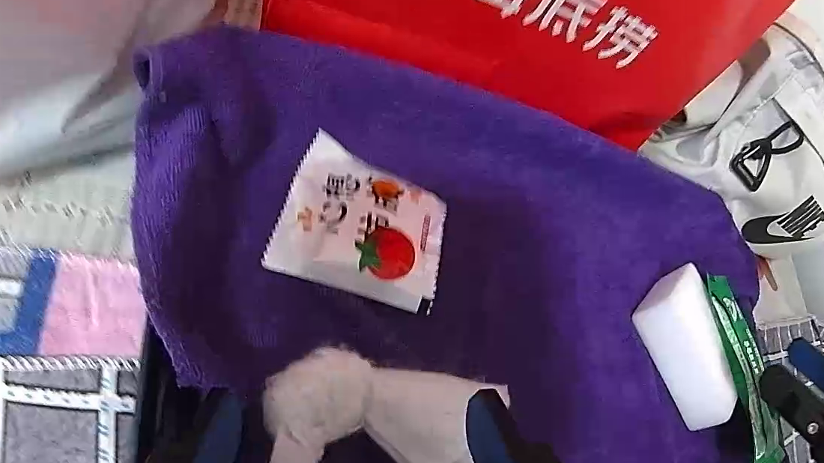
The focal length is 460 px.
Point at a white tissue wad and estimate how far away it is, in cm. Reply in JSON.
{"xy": [324, 411], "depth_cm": 13.1}
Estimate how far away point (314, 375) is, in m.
0.134
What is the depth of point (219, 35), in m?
0.145
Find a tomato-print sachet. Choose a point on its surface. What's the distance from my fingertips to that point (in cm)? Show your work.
Where the fingertips would meet: at (353, 400), depth: about 13.1 cm
Tomato-print sachet: at (361, 227), depth: about 17.1 cm
Forward = object depth - fingertip depth = 17.1 - 13.1 = 4.0 cm
Right of the fingertips: about 0.3 cm
Down from the fingertips: about -5.4 cm
Total distance = sqrt(forward^2 + right^2 + down^2) = sqrt(4.0^2 + 0.3^2 + (-5.4)^2) = 6.7 cm
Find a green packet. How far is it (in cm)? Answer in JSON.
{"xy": [744, 373], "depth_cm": 18.1}
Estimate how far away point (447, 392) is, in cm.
14.6
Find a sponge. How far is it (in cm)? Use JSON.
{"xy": [683, 350], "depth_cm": 19.2}
